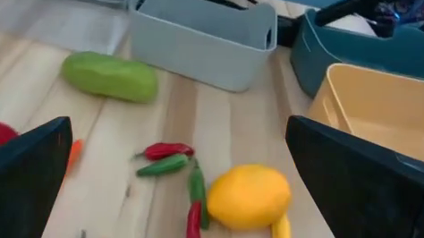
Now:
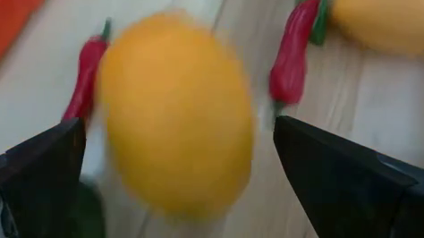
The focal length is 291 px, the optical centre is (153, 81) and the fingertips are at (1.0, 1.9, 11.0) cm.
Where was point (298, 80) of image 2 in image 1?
out of view
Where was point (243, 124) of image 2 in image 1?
out of view
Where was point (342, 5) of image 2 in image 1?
[211, 207]
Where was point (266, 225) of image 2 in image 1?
out of view
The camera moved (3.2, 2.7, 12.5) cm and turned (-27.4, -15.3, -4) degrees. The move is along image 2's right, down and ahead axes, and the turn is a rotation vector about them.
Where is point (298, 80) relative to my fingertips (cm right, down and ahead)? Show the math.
In image 1: out of view, so can't triangulate
Depth ~ 13.6 cm
Right of the camera = (x - centre x) * depth / focal length = (298 - 153) * 13.6 / 291 = 6.8 cm
Down from the camera = (y - centre y) * depth / focal length = (80 - 81) * 13.6 / 291 = 0.0 cm
Offset = (right, down, depth) - fingertips = (6.8, 0.0, 13.6) - (1.0, 1.9, 11.0) = (5.8, -1.9, 2.6) cm
Would the fingertips close on that exact spot? no
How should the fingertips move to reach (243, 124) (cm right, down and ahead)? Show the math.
In image 1: out of view, so can't triangulate
Depth ~ 10.2 cm
Right of the camera = (x - centre x) * depth / focal length = (243 - 153) * 10.2 / 291 = 3.2 cm
Down from the camera = (y - centre y) * depth / focal length = (124 - 81) * 10.2 / 291 = 1.5 cm
Offset = (right, down, depth) - fingertips = (3.2, 1.5, 10.2) - (1.0, 1.9, 11.0) = (2.2, -0.4, -0.8) cm
Would the fingertips close on that exact spot? maybe
